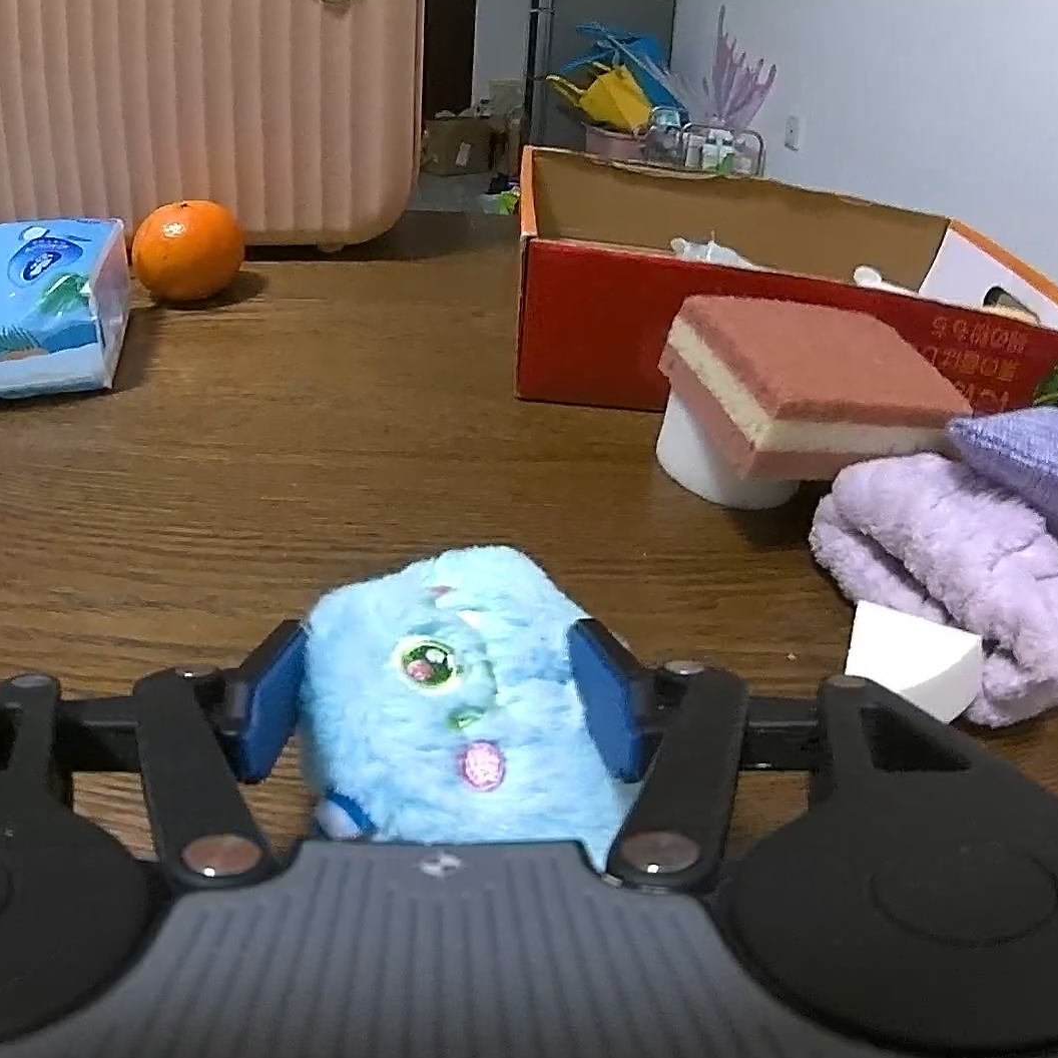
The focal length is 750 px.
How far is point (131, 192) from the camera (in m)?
0.422
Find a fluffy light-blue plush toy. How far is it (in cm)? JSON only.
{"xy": [445, 725], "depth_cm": 11.7}
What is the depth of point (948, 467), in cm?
19.8
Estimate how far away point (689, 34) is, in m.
2.333
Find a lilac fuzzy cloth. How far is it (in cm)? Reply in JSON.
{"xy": [918, 535], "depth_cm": 17.9}
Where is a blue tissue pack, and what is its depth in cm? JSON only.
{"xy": [16, 309], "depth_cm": 27.6}
